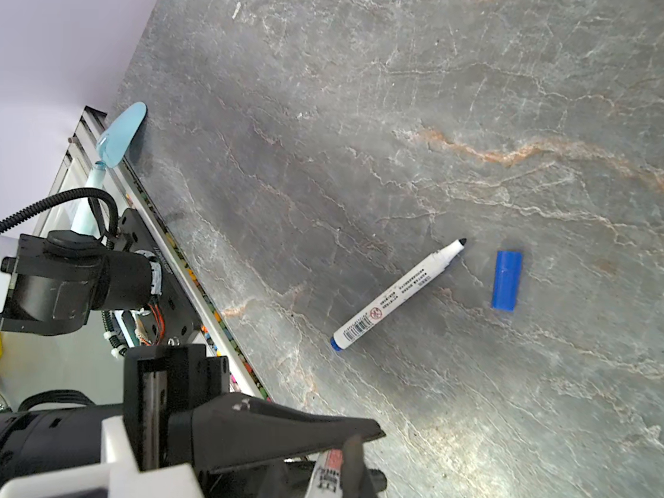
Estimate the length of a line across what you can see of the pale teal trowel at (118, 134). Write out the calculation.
True span ≈ 8.6 cm
Edges: (103, 163), (136, 103)
Apparent span = √((136 − 103)² + (163 − 103)²) = 68 px
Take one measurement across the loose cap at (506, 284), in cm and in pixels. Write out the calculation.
True span ≈ 3.5 cm
Edges: (503, 311), (510, 250)
Apparent span = √((510 − 503)² + (311 − 250)²) = 61 px
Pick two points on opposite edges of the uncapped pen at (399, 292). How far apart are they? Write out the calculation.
True span ≈ 12.0 cm
Edges: (333, 345), (463, 242)
Apparent span = √((463 − 333)² + (345 − 242)²) = 166 px
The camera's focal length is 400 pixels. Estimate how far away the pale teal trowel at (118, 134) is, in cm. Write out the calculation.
Distance = focal length × true span / apparent span = 400 × 8.6 / 68 = 50.6 cm
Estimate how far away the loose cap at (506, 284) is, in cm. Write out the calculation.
Distance = focal length × true span / apparent span = 400 × 3.5 / 61 = 23.0 cm
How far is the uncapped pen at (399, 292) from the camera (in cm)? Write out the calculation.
Distance = focal length × true span / apparent span = 400 × 12.0 / 166 = 28.9 cm
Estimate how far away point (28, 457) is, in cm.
16.6
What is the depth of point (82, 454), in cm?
16.4
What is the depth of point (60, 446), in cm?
16.7
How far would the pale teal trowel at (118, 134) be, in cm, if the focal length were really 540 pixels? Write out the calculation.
Distance = focal length × true span / apparent span = 540 × 8.6 / 68 = 68.3 cm
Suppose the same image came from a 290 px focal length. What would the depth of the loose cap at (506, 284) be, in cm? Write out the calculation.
Distance = focal length × true span / apparent span = 290 × 3.5 / 61 = 16.6 cm
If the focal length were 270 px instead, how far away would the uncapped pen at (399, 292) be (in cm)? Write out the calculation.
Distance = focal length × true span / apparent span = 270 × 12.0 / 166 = 19.5 cm
